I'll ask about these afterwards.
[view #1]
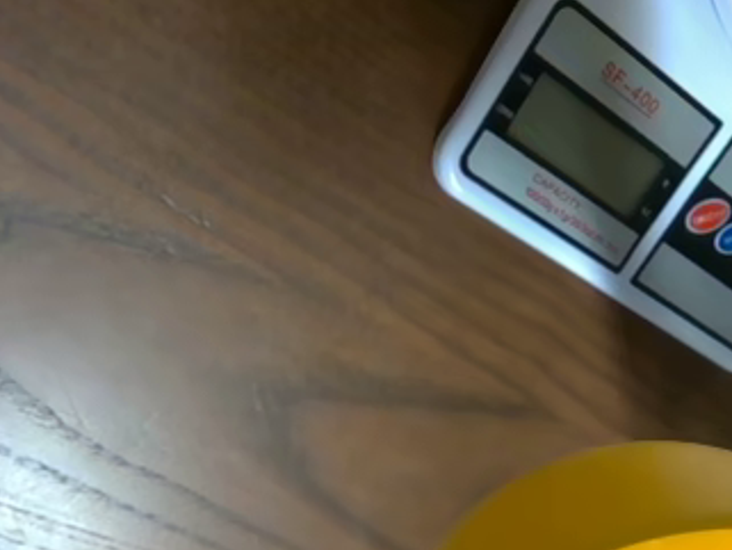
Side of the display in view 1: right.
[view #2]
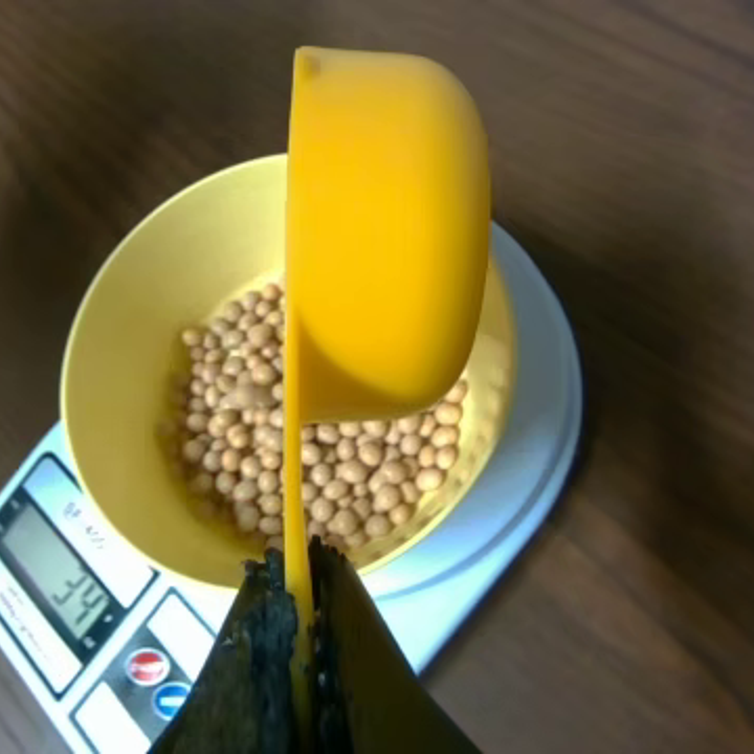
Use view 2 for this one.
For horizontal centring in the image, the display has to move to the right.
